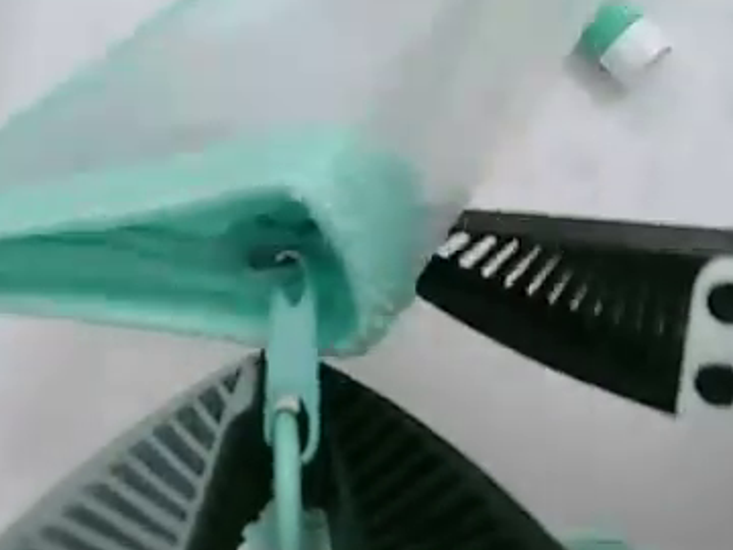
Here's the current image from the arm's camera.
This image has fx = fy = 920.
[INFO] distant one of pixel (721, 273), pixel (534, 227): pixel (534, 227)
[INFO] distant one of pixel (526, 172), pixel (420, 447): pixel (526, 172)
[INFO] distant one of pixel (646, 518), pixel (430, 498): pixel (646, 518)
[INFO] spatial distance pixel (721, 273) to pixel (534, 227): 2.8 cm
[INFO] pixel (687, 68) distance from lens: 27.7 cm
